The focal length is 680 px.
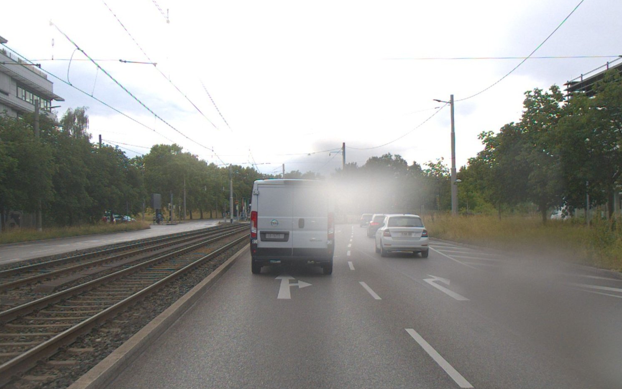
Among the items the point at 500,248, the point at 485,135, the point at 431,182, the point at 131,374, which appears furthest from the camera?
the point at 431,182

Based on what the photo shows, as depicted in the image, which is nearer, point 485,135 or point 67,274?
point 67,274

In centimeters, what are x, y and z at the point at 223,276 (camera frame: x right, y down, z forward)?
(-206, 183, 1588)

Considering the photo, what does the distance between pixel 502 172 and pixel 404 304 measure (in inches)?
1036

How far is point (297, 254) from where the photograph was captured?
1540cm

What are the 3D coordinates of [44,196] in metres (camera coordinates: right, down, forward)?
(-21.49, 0.14, 54.32)

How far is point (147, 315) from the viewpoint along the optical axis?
934cm

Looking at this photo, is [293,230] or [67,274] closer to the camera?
[293,230]

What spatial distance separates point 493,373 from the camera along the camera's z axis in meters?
6.49

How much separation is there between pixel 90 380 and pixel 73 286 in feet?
30.9

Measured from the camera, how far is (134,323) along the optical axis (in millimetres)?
8752

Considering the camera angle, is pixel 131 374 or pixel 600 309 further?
pixel 600 309

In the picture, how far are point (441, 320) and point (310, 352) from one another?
2852 mm

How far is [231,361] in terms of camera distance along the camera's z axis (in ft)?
22.4

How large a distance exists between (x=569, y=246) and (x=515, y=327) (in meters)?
13.5

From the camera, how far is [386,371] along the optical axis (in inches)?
259

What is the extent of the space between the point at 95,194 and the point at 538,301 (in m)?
64.1

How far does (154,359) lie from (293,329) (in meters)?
2.32

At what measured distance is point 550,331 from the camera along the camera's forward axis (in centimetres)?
895

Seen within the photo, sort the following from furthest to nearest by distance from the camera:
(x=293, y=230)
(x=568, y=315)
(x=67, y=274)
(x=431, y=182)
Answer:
(x=431, y=182) → (x=67, y=274) → (x=293, y=230) → (x=568, y=315)

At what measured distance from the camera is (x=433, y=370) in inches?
261

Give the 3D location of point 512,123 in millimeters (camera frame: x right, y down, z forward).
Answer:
(10642, -3576, 35917)

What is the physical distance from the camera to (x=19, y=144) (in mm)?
51806
